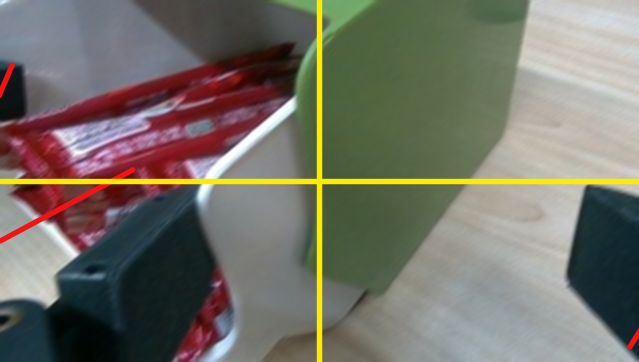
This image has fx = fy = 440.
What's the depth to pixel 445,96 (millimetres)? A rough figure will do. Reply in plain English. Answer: 154 millimeters from the camera.
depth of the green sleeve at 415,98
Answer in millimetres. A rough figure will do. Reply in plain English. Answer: Approximately 136 millimeters.
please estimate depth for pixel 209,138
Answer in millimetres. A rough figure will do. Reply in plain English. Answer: Depth: 173 millimeters.
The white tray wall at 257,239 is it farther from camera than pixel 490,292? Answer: No.
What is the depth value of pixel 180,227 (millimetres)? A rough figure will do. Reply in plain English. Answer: It's about 79 millimeters away.
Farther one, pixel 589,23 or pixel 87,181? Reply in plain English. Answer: That would be pixel 589,23.
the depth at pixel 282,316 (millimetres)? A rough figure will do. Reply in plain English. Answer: I'd estimate 132 millimeters.
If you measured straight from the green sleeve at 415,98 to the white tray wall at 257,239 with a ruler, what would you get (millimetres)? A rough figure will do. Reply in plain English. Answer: Around 69 millimeters, point to point.
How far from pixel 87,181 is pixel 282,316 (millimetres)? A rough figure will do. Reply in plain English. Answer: The distance is about 81 millimeters.
